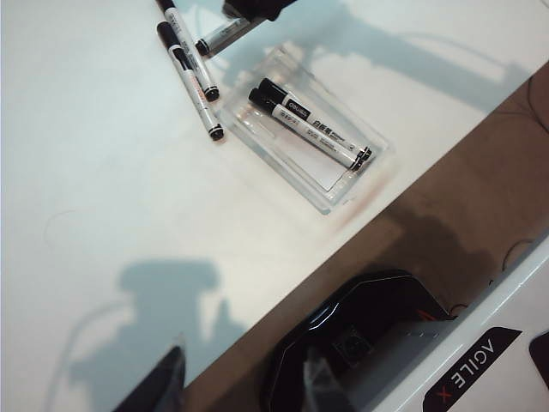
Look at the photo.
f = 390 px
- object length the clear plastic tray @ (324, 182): 17.5cm
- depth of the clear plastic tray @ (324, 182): 42.6cm
